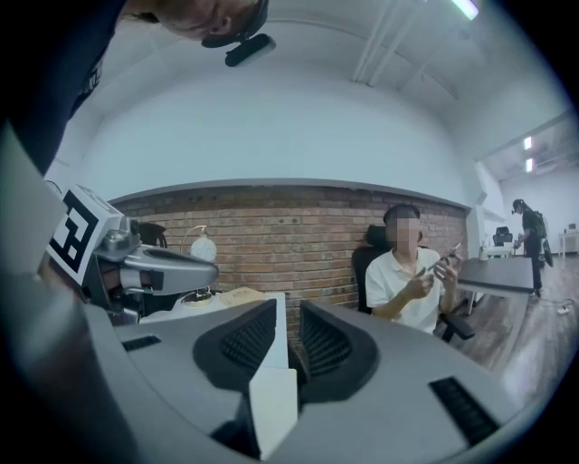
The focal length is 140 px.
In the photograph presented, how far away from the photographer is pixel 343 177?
2.590 feet

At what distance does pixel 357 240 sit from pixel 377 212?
11.43 inches

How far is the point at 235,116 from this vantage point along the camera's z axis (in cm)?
76.1

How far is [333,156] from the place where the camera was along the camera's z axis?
801mm

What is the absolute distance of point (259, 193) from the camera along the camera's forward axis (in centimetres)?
86.1

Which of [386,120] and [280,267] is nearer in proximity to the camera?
[280,267]

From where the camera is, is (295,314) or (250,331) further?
(295,314)

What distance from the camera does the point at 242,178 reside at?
0.72 meters

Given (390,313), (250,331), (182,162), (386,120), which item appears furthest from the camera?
(386,120)

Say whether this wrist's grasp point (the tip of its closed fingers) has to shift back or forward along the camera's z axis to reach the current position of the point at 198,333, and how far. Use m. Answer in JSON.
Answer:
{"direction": "back", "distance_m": 0.059}

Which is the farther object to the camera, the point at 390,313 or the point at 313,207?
the point at 313,207

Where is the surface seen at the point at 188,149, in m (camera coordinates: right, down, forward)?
(-0.698, -0.555, 0.706)

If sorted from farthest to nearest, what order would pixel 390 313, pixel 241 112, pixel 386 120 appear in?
1. pixel 386 120
2. pixel 241 112
3. pixel 390 313

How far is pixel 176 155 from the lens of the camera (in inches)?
27.32

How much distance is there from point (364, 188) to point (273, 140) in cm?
70.2

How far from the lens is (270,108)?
795 millimetres

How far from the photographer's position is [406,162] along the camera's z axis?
885 millimetres

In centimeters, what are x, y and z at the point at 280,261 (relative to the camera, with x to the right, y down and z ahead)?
(-6.9, 18.2, 83.3)

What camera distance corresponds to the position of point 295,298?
817 mm

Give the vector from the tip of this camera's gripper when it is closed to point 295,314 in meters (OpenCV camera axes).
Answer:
(0.029, 0.478, 0.700)

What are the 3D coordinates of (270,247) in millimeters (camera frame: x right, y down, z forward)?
(-130, 97, 835)

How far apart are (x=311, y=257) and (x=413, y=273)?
0.59 m

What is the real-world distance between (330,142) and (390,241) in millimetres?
740

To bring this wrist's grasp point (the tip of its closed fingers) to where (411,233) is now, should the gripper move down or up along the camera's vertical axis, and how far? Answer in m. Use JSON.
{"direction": "up", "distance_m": 0.047}

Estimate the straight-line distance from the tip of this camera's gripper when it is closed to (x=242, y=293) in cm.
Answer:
65.3

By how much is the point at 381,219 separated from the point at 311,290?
74.0 centimetres

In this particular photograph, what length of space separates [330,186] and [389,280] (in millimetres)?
657
